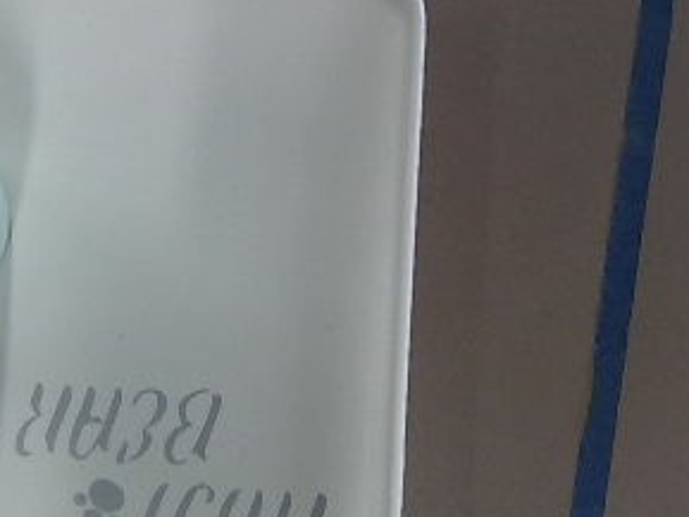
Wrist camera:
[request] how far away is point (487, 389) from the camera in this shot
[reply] 34.6 centimetres
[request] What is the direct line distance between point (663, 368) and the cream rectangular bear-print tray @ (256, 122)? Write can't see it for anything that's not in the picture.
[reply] 14.8 centimetres
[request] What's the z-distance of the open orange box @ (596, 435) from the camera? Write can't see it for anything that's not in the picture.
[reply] can't see it
